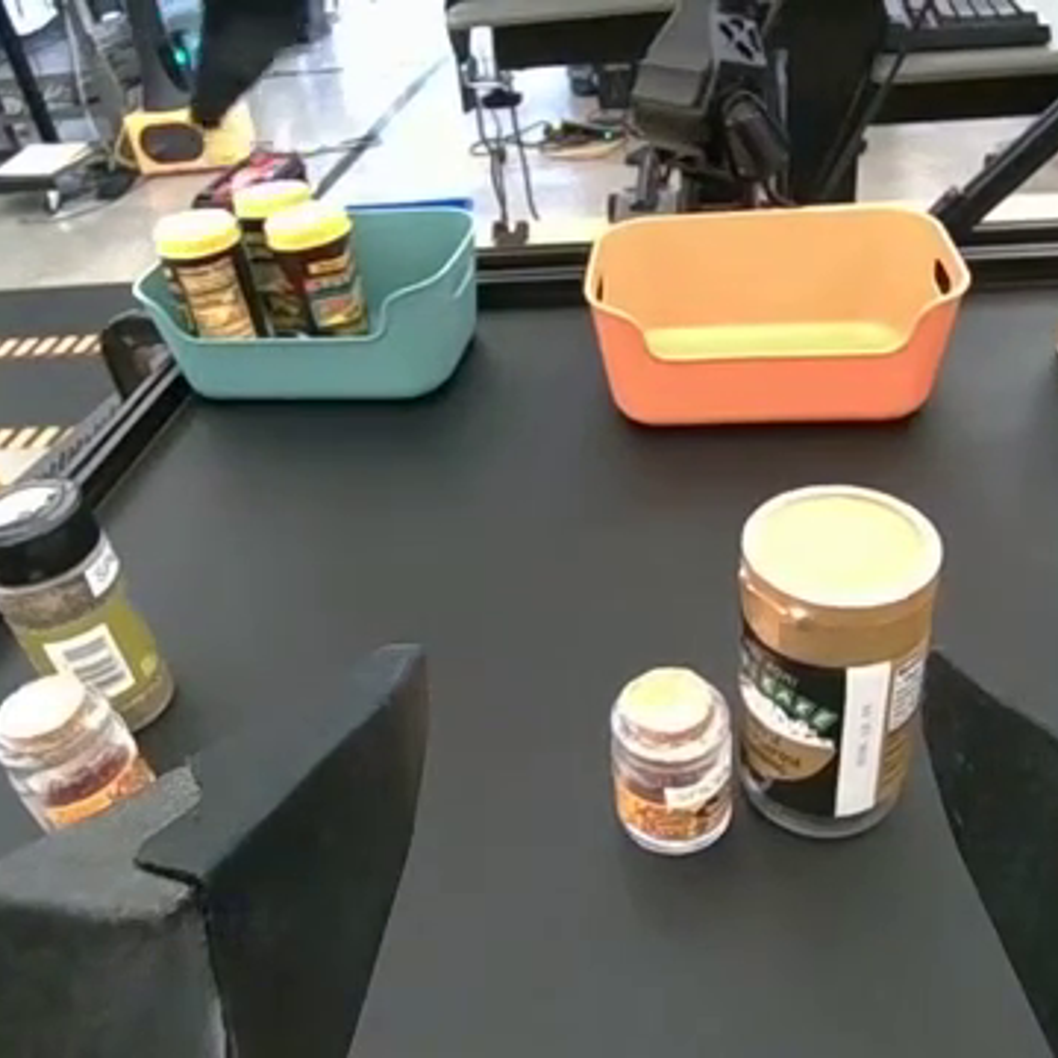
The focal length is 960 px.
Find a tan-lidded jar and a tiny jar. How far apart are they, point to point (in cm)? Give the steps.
Tan-lidded jar: at (844, 548), depth ≈ 28.9 cm
Tiny jar: at (674, 747), depth ≈ 30.9 cm
Offset in the image plane ≈ 8.2 cm
Depth offset = 30.9 - 28.9 = 2.0 cm
Total distance = sqrt(offset in the image plane^2 + depth offset^2) = sqrt(8.2^2 + 2.0^2) = 8.4 cm
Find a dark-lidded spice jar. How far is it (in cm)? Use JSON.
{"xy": [33, 539], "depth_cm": 34.5}
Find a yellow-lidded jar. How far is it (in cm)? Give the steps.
Position in the image: (198, 236)
Edges: (190, 212), (224, 337)
Apparent size = sqrt((224 - 190)^2 + (337 - 212)^2) = 130 px
Physical size ≈ 7.8 cm
Depth = focal length * physical size / apparent size = 960 * 7.8 / 130 = 57.6 cm
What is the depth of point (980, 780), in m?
0.091
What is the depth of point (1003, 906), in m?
0.088
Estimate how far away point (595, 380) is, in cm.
61.9
